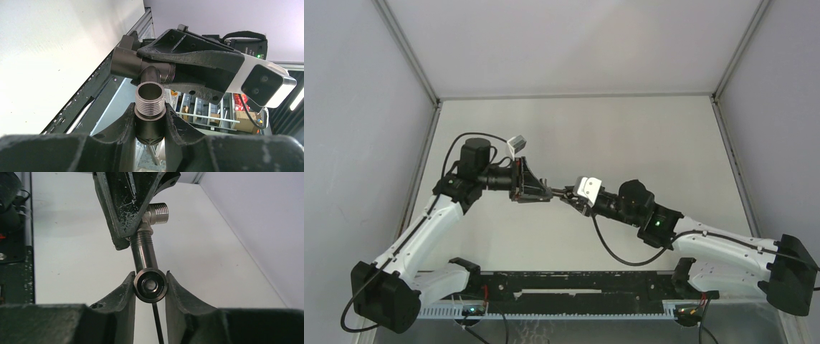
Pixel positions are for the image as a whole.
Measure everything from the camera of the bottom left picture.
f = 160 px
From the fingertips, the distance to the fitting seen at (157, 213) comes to 6 centimeters.
